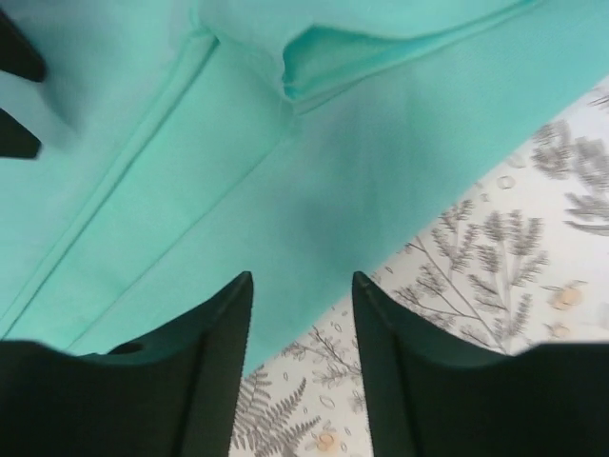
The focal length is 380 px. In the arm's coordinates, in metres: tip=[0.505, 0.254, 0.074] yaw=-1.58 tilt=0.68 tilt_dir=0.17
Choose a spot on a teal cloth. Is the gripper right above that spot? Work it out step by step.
Teal cloth: at (225, 137)
Spot straight below the gripper: (316, 247)
Gap right in the picture ≈ -0.049 m
Gap up in the picture ≈ 0.059 m
Picture right, in the arm's axes = (cos(yaw), sin(yaw)) = (cos(-1.58), sin(-1.58)) = (-0.009, -1.000)
Picture up, in the arm's axes = (-sin(yaw), cos(yaw)) = (1.000, -0.009)
Move = gap right × picture right + gap up × picture up = -0.049 × (-0.009, -1.000) + 0.059 × (1.000, -0.009) = (0.059, 0.048) m
Goal = tip + move = (0.505, 0.254) + (0.059, 0.048) = (0.564, 0.302) m
Length of the move = √(0.059² + 0.048²) = 0.076 m
Lined up (within 0.02 m)? 0.076 ≥ 0.02, so no
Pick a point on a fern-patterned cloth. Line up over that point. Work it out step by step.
Fern-patterned cloth: at (506, 271)
Spot straight below the gripper: (316, 247)
Gap right in the picture ≈ 0.099 m
Gap up in the picture ≈ -0.009 m
Picture right, in the arm's axes = (cos(yaw), sin(yaw)) = (cos(-1.58), sin(-1.58)) = (-0.009, -1.000)
Picture up, in the arm's axes = (-sin(yaw), cos(yaw)) = (1.000, -0.009)
Move = gap right × picture right + gap up × picture up = 0.099 × (-0.009, -1.000) + (-0.009) × (1.000, -0.009) = (-0.010, -0.099) m
Goal = tip + move = (0.505, 0.254) + (-0.010, -0.099) = (0.495, 0.155) m
Length of the move = √((-0.010)² + (-0.099)²) = 0.100 m
Lined up before moving (within 0.02 m)? 0.100 ≥ 0.02, so no
